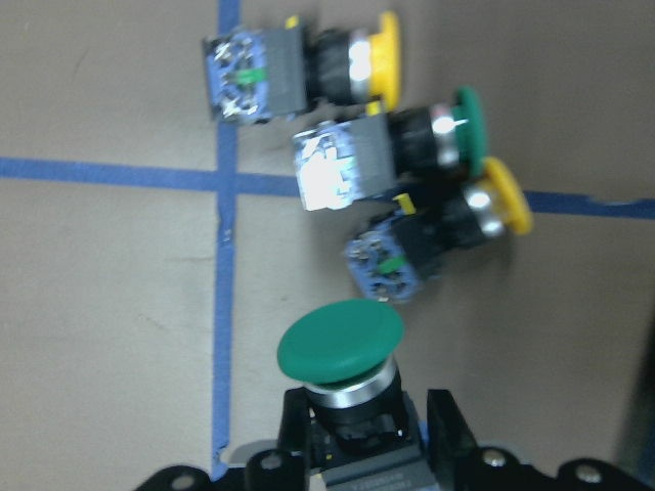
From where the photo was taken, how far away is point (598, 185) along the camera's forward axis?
0.226m

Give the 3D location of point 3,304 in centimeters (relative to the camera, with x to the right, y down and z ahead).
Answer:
(-17.3, 3.0, 25.0)

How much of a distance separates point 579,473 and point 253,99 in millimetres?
167

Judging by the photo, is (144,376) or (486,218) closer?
(486,218)

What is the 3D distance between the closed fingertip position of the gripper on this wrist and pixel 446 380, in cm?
10.7

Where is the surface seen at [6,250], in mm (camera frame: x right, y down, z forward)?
(-166, 1, 243)

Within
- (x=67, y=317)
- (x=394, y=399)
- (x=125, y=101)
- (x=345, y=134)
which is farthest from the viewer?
(x=67, y=317)

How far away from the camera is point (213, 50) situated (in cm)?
19.3

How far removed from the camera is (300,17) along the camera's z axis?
8.43 inches

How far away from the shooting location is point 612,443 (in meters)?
0.258

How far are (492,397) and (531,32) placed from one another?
182 millimetres

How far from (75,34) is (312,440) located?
205mm

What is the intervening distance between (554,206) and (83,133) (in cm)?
22.9

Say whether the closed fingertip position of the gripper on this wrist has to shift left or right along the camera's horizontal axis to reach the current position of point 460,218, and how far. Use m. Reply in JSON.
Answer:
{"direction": "right", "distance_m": 0.043}

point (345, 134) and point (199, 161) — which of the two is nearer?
point (345, 134)

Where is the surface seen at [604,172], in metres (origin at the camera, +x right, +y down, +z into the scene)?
(0.130, -0.036, 0.225)

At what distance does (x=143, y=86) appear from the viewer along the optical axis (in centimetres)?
22.1

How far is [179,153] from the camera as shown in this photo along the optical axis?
228 mm

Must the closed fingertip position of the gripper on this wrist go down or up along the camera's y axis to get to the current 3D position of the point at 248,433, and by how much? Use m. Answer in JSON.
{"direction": "down", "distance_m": 0.047}

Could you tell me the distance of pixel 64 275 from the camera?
0.246m

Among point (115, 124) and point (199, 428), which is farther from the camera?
point (199, 428)

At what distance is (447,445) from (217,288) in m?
0.157

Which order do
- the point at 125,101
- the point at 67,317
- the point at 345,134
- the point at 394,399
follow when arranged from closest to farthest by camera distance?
the point at 394,399 < the point at 345,134 < the point at 125,101 < the point at 67,317

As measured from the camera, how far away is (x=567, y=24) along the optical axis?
8.23 inches

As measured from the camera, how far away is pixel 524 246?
0.235 meters

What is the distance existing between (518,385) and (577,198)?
102mm

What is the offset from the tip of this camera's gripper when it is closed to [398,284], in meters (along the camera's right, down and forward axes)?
(0.018, -0.041, 0.053)
